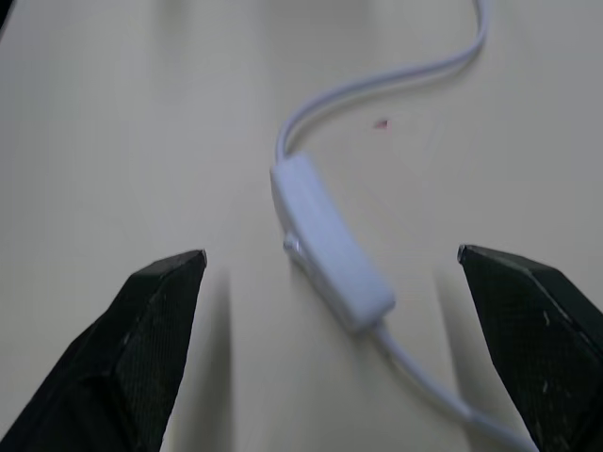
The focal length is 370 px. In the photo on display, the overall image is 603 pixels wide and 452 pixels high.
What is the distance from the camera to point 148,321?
67mm

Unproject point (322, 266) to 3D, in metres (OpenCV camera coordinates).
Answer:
(0.008, 0.012, 0.109)

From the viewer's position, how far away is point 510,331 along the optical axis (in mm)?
78

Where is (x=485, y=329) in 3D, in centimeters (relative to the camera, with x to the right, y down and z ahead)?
(4.5, 2.5, 8.9)

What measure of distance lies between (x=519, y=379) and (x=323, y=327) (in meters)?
0.061

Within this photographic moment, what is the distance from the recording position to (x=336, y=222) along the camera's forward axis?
11.4cm

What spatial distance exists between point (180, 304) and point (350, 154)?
0.314ft

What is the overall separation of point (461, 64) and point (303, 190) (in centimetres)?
11.6

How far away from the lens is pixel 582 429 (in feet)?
0.199

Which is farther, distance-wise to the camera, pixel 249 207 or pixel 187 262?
pixel 249 207

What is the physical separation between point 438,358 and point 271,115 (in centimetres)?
11.2

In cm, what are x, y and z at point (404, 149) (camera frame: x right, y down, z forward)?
(4.5, -3.2, 15.5)

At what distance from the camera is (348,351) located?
0.121 metres

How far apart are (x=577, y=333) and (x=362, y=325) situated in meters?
0.054

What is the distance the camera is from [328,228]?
0.371 feet

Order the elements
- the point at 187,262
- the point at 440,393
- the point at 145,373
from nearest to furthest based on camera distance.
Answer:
the point at 145,373 → the point at 187,262 → the point at 440,393

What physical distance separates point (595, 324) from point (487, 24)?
178 mm

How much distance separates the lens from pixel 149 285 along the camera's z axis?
7.3 centimetres

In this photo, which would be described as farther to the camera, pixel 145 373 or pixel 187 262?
pixel 187 262

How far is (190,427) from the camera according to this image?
0.364 ft

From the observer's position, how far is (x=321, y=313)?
12.6 cm

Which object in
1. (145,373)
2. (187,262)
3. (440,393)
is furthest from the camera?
(440,393)

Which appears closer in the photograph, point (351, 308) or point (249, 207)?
point (351, 308)
